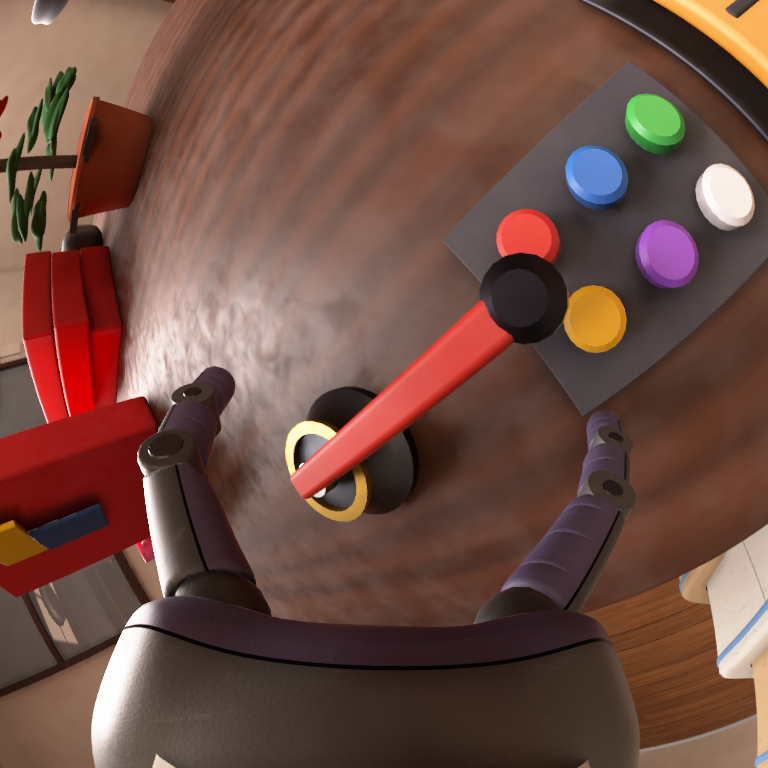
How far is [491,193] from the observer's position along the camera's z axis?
0.138 m

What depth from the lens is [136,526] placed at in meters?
0.627

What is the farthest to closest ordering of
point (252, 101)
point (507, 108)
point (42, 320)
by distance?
point (42, 320) > point (252, 101) > point (507, 108)

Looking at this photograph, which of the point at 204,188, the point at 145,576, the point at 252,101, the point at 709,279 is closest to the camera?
the point at 709,279

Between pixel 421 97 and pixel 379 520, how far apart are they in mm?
300

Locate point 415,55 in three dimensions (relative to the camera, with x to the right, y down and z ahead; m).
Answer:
(0.021, -0.216, 0.139)

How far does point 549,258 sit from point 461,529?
173 mm

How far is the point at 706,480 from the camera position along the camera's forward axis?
109 millimetres

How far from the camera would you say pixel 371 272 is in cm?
19.8

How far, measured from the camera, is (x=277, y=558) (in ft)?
1.197

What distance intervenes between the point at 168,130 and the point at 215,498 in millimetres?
596

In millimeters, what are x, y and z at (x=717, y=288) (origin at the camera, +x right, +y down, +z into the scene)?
(147, -42, 87)

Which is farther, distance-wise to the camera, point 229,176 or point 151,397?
point 151,397

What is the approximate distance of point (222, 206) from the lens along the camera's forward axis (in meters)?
0.275

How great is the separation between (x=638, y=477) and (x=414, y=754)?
176 mm

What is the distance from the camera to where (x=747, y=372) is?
8.9 cm

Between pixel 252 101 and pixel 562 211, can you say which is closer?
pixel 562 211

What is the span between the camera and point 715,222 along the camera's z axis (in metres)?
0.075

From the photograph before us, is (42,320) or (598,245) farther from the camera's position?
(42,320)

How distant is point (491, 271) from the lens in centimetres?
9.9

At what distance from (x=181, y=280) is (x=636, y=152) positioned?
457 mm

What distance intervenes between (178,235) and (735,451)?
1.839ft

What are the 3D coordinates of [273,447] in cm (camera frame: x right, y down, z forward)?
(-10.6, 6.1, 30.1)
